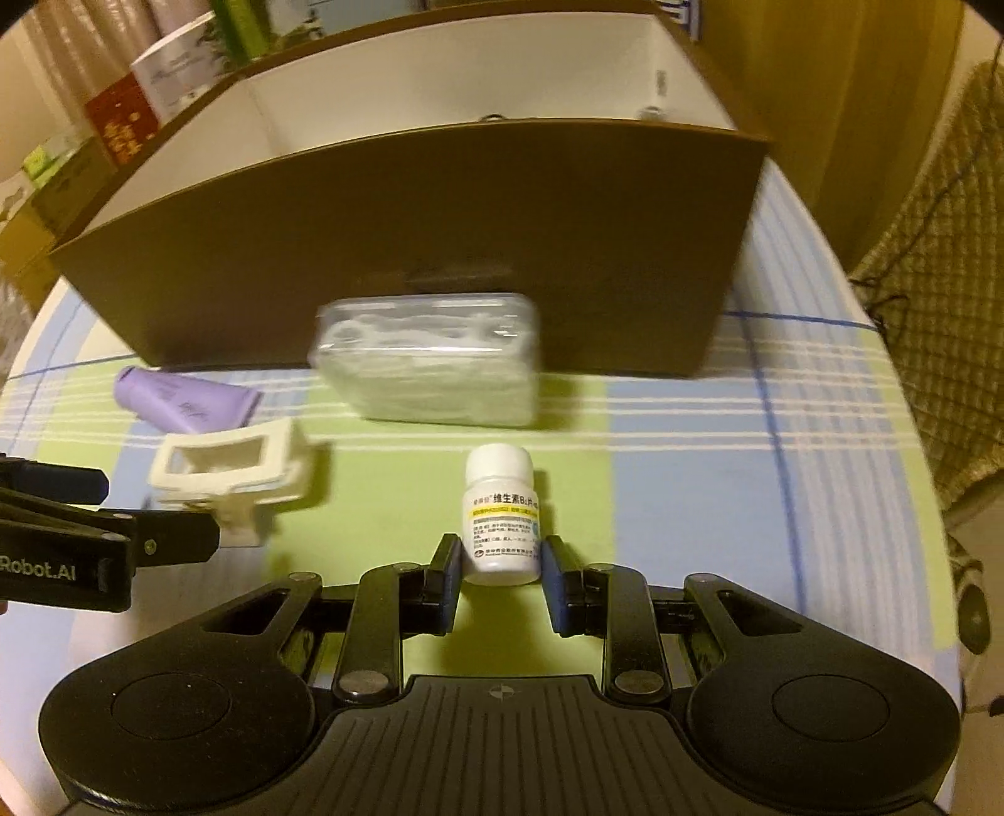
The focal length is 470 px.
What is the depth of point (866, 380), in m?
0.187
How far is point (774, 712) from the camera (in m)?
0.046
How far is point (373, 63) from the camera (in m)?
0.273
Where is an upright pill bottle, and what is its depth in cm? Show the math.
Position in the image: (502, 515)
Edges: (501, 444), (501, 586)
Span in the image = 586 - 444 = 142 px
Actual span ≈ 4.5 cm
Depth = focal length · actual span / span in the image = 470 · 4.5 / 142 = 14.9 cm
